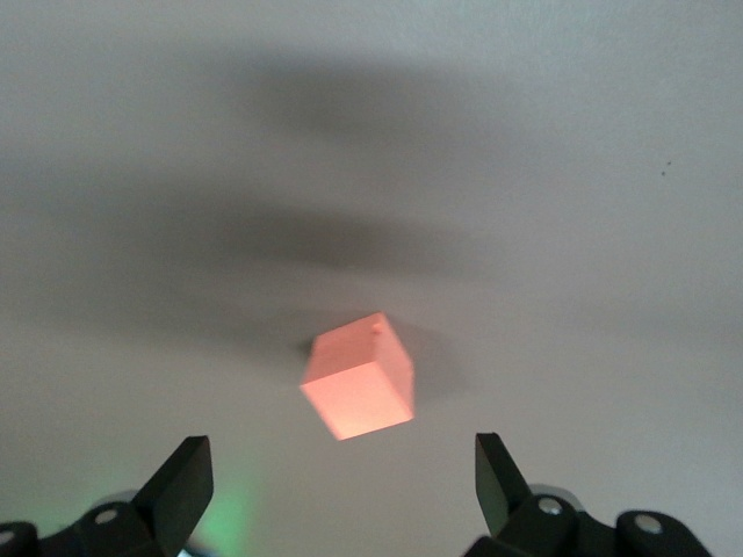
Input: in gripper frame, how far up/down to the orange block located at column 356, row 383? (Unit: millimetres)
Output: Move 30 mm down.
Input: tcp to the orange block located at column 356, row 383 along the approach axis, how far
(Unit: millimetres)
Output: 149 mm in the pointing direction.
